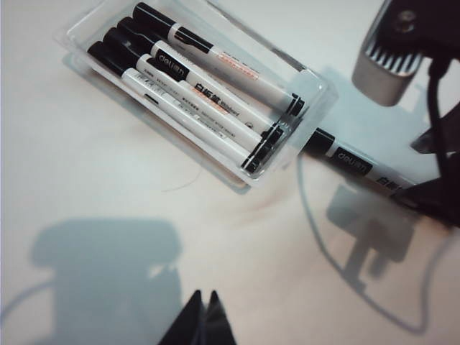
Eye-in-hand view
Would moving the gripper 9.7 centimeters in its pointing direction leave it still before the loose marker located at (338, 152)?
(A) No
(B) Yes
B
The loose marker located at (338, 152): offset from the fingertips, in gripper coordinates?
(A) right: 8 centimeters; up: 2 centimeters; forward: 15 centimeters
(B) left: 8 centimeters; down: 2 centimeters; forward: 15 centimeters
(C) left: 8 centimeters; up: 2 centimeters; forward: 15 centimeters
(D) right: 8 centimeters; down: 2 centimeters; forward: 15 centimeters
D
